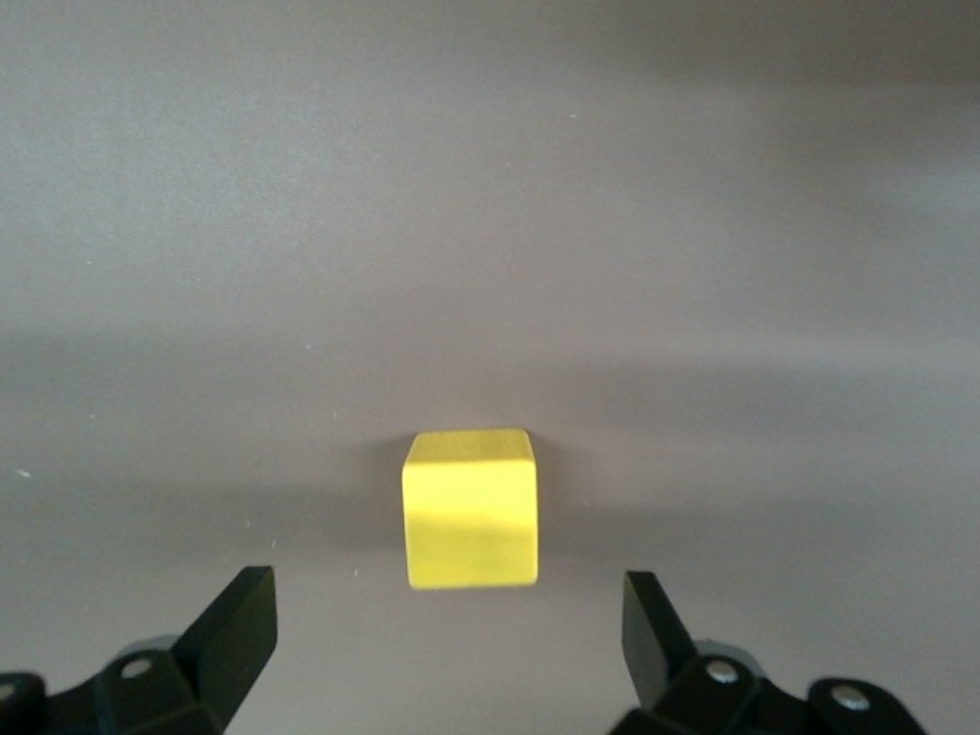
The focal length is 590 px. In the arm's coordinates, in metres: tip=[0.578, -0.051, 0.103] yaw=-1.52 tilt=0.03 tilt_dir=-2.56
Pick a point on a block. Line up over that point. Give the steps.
Block: pixel (470, 527)
Spot straight below the gripper: (460, 511)
Gap right in the image ≈ 0.004 m
Gap up in the image ≈ -0.006 m
Image right, in the arm's axes = (cos(yaw), sin(yaw)) = (cos(-1.52), sin(-1.52)) = (0.051, -0.999)
Image up, in the arm's axes = (-sin(yaw), cos(yaw)) = (0.999, 0.051)
Move = gap right × image right + gap up × image up = 0.004 × (0.051, -0.999) + (-0.006) × (0.999, 0.051) = (-0.006, -0.004) m
Target = tip + move = (0.578, -0.051) + (-0.006, -0.004) = (0.572, -0.055) m
Length of the move = √((-0.006)² + (-0.004)²) = 0.007 m
Lined up before moving (within 0.02 m)? 0.007 < 0.02, so yes
